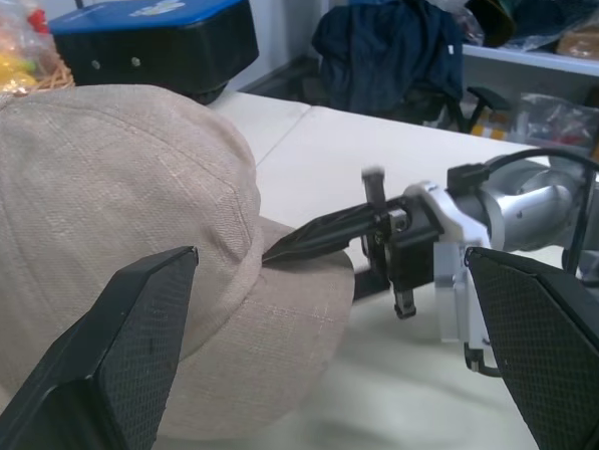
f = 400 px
- Need to know if pixel (438, 78) is further from the camera than the cap at (104, 236). Answer yes or no.
- yes
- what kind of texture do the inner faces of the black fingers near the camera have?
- a fine grid-like texture
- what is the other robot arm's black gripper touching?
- the beige cap, near its brim
- What is the distance between the camera and pixel (578, 197)?
- 25.3cm
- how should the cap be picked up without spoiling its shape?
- pinch the brim gently, don't crush the crown
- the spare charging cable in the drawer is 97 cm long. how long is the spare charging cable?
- 97 cm
